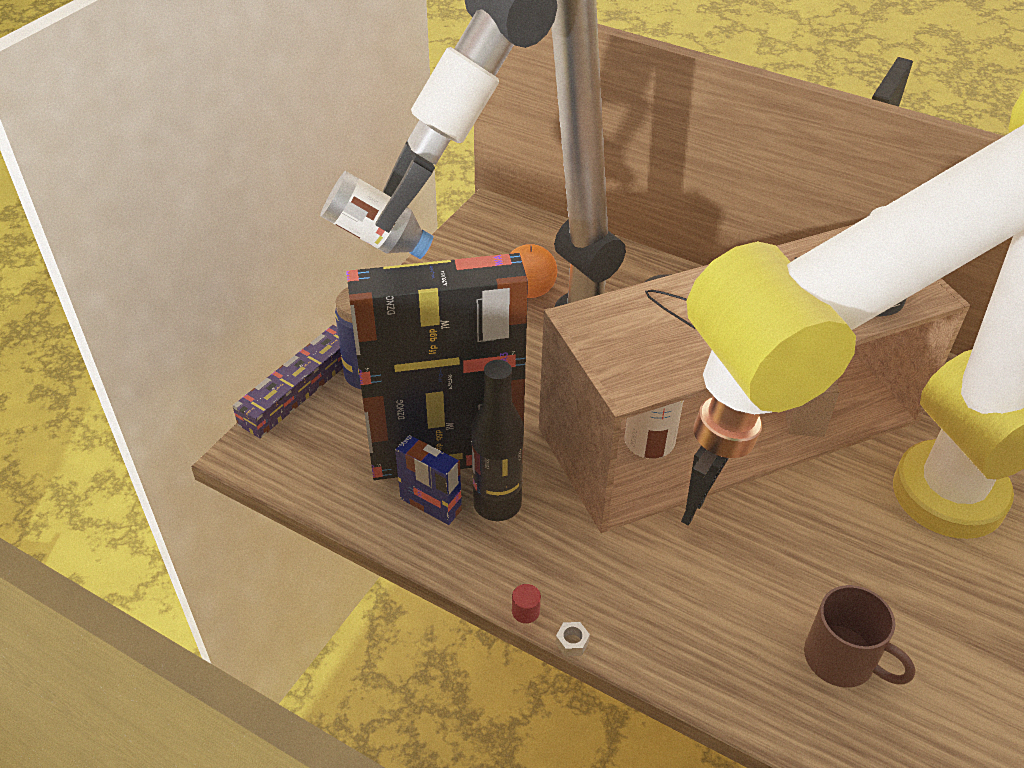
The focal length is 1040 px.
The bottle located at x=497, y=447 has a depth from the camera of 1.2 metres.
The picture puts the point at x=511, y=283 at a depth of 1.1 metres.
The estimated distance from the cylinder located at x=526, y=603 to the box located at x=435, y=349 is 0.3 metres.
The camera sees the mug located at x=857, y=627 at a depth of 1.1 metres.
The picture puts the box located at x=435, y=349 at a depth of 1.2 metres.
